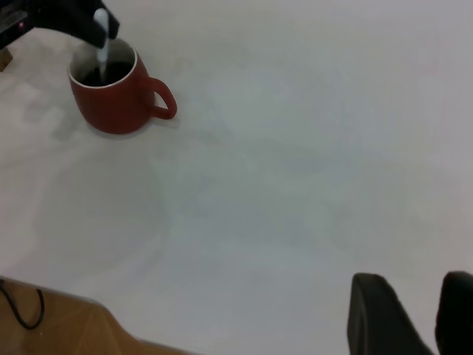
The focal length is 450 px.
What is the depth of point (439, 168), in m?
0.545
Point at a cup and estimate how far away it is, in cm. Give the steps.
Position in the image: (119, 107)
Endpoints: (75, 98), (147, 74)
Size in the image = sqrt((147 - 75)^2 + (98 - 74)^2) = 76 px
Physical size ≈ 8.7 cm
Distance = focal length * physical size / size in the image = 450 * 8.7 / 76 = 51.5 cm
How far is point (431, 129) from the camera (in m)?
0.575
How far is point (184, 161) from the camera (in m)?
0.552
